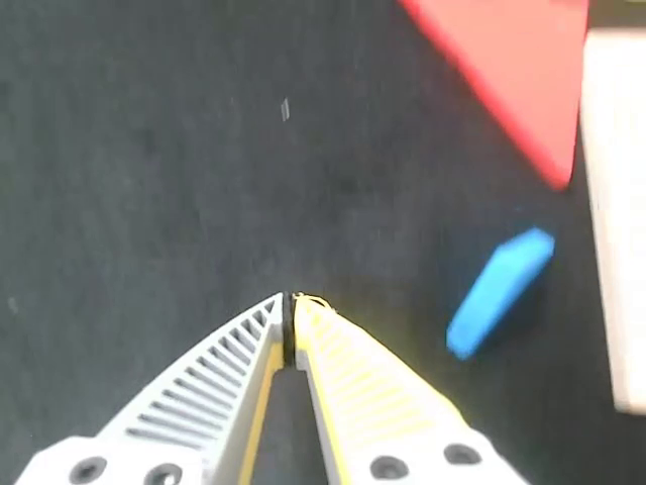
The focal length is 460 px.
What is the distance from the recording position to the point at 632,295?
0.473 ft

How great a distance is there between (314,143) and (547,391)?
0.110 meters

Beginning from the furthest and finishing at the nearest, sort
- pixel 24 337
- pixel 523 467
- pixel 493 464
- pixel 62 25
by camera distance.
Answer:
pixel 62 25, pixel 24 337, pixel 523 467, pixel 493 464

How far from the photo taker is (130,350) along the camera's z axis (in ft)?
0.498

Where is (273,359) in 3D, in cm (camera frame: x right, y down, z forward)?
(-0.9, 3.0, 11.1)

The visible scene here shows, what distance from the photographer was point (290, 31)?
17.9cm

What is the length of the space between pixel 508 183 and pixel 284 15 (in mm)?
106

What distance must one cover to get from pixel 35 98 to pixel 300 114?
10.5cm

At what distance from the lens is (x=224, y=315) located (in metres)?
0.153

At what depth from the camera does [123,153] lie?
0.171 metres

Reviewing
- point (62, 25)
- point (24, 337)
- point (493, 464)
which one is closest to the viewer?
point (493, 464)

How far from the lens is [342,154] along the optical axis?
0.539 feet

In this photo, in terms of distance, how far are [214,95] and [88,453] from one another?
0.445 ft

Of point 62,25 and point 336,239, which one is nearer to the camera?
point 336,239

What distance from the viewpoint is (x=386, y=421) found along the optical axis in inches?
3.29

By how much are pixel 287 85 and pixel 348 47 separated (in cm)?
2.8

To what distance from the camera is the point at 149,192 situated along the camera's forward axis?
167mm

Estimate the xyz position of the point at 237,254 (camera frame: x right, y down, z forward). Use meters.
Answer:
(-0.026, 0.006, 0.158)

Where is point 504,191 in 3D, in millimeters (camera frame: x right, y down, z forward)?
(65, -15, 157)

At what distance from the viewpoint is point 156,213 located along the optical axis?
16.4 cm

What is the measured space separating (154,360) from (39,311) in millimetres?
45

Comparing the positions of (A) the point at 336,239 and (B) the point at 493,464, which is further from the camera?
(A) the point at 336,239
